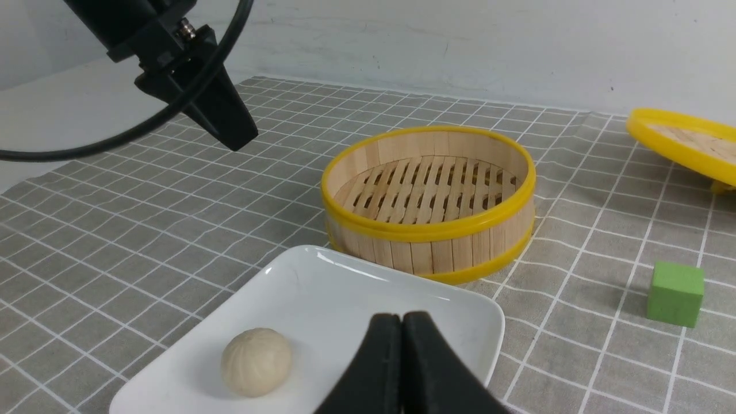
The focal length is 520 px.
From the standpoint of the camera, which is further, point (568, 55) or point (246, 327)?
point (568, 55)

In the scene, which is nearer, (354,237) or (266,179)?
(354,237)

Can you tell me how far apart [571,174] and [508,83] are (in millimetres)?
253

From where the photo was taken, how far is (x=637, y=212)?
54.7cm

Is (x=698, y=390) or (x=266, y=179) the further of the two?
(x=266, y=179)

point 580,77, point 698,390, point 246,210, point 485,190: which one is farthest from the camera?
point 580,77

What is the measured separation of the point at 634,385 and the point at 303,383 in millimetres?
243

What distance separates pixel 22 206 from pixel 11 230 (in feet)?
0.24

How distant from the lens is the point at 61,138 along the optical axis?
0.89 meters

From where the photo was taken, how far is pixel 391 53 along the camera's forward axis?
2.995 feet

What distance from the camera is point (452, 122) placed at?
81.3cm

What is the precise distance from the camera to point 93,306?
1.801 ft

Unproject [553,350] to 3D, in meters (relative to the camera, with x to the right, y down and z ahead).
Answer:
(0.135, 0.104, 0.406)

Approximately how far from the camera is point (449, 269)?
47.4 cm

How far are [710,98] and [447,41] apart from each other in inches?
14.98

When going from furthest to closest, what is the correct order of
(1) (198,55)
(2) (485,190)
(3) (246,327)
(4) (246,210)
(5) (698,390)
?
1. (4) (246,210)
2. (2) (485,190)
3. (3) (246,327)
4. (5) (698,390)
5. (1) (198,55)

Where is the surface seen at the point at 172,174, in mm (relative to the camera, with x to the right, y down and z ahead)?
(-317, -64, 804)

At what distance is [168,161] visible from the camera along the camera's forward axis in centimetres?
85.2

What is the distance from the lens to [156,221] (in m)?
0.69

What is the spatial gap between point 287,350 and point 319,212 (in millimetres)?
261

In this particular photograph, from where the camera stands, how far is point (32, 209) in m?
0.77

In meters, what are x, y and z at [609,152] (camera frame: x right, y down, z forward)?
(0.292, -0.081, 0.663)

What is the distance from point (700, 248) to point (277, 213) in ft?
1.51
